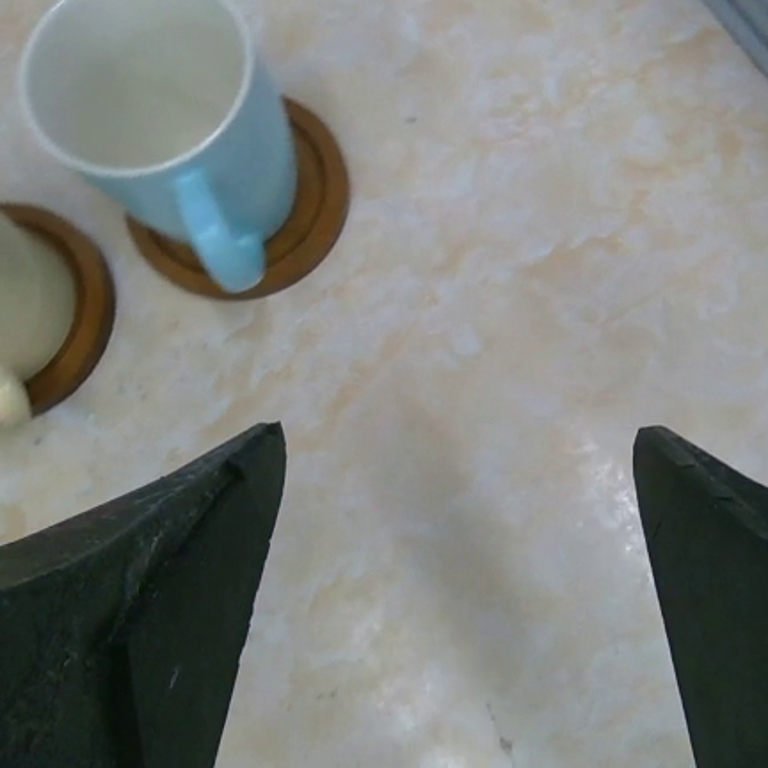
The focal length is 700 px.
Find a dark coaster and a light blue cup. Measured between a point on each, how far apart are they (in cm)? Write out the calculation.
Dark coaster: pixel (304, 239), depth ≈ 33.3 cm
Light blue cup: pixel (146, 88), depth ≈ 28.7 cm
Gap in the image plane ≈ 7.8 cm
Depth gap = 33.3 − 28.7 = 4.6 cm
Total distance = √(gap in the image plane² + depth gap²) = √(7.8² + 4.6²) = 9.1 cm
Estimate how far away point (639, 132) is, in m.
0.35
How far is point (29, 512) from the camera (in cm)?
31.1
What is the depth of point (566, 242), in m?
0.34
